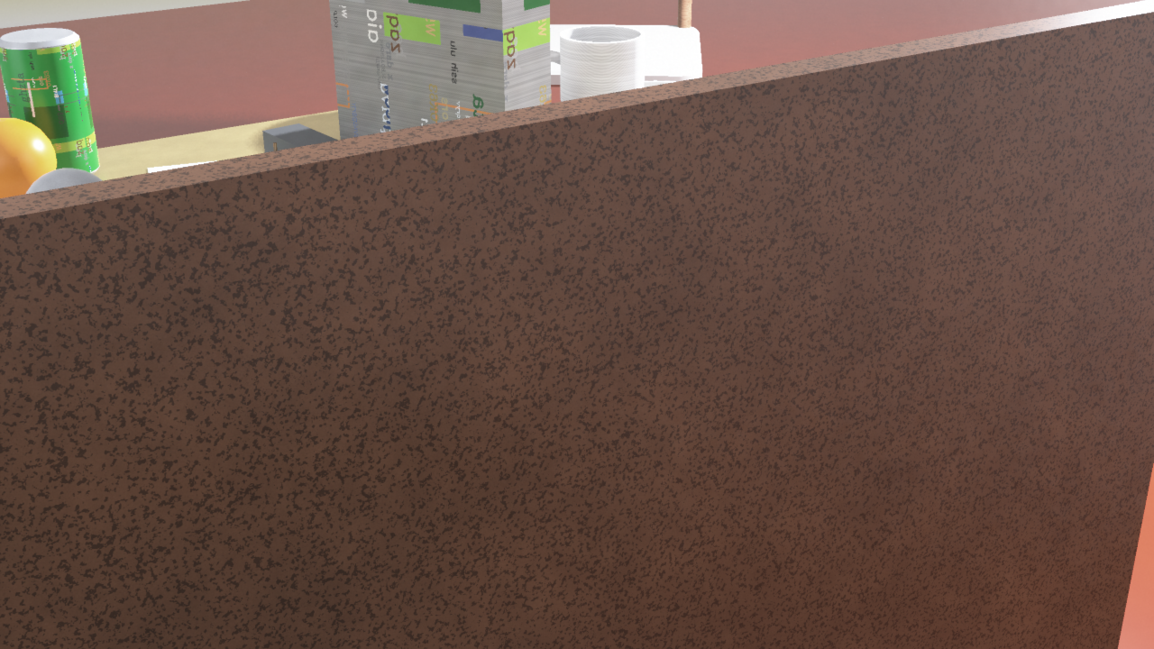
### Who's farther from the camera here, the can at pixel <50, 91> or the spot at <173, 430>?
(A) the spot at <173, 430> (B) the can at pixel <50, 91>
B

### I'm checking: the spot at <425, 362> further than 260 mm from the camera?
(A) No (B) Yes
B

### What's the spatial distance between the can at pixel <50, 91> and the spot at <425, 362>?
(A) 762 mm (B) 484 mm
A

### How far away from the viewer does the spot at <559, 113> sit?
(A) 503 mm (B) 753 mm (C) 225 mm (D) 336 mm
A

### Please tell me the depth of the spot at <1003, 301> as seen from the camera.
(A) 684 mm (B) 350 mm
A

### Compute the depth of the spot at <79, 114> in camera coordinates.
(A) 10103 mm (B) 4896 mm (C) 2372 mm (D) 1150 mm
D

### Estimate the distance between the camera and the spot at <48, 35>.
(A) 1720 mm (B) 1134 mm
B

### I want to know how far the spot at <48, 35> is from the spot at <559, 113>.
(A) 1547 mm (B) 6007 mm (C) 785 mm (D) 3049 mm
C

